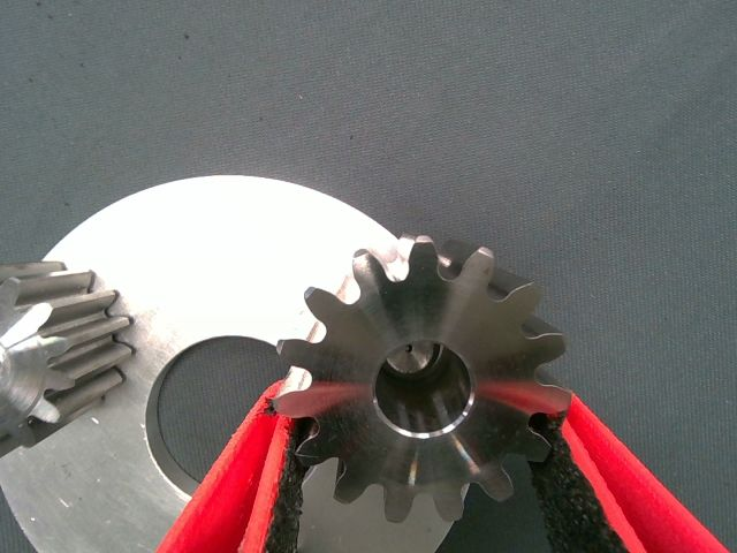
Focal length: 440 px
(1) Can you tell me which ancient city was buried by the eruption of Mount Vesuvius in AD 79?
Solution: Pompeii was buried by that eruption, along with nearby towns such as Herculaneum.
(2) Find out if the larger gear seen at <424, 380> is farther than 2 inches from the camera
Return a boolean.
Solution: true
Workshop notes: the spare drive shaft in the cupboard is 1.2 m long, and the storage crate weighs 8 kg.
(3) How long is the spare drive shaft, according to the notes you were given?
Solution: The spare drive shaft is 1.2 m long.
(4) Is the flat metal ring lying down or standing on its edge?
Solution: Lying down
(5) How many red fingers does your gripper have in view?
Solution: Two red fingers
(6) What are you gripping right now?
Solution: I'm gripping a toothed metal part with a round hole in its middle.
